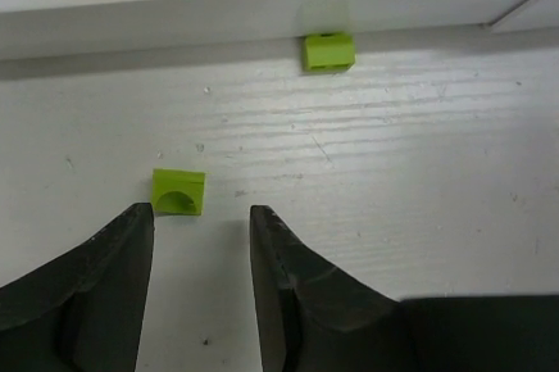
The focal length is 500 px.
If you had to point to where the lime green brick at pixel (177, 189) isn't, would you point right or left of centre? -> right
For someone standing in front of the camera and facing it, is the lime green brick at pixel (177, 189) to their right or left? -> right
